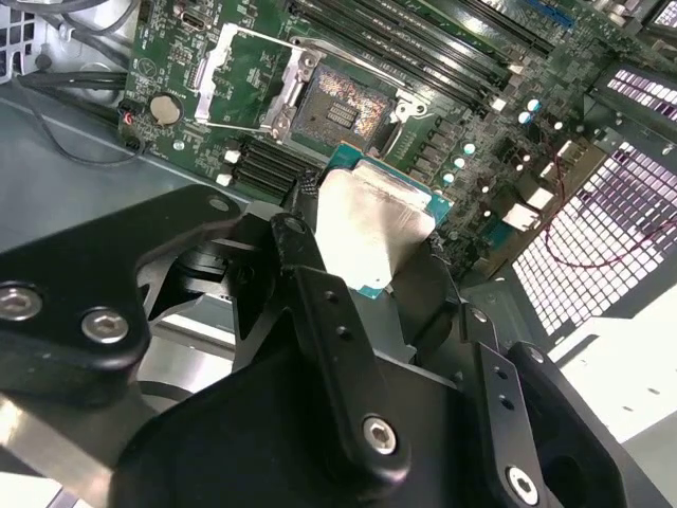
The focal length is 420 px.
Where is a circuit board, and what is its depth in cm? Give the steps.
Position in the image: (461, 92)
Edges: (123, 136), (574, 136)
Size in the image = 574 - 123 = 451 px
Actual size: about 32.5 cm
Distance from the camera = focal length * actual size / size in the image = 420 * 32.5 / 451 = 30.3 cm
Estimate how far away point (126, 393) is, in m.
0.061
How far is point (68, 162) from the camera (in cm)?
27.1
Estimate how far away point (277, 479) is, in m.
0.058
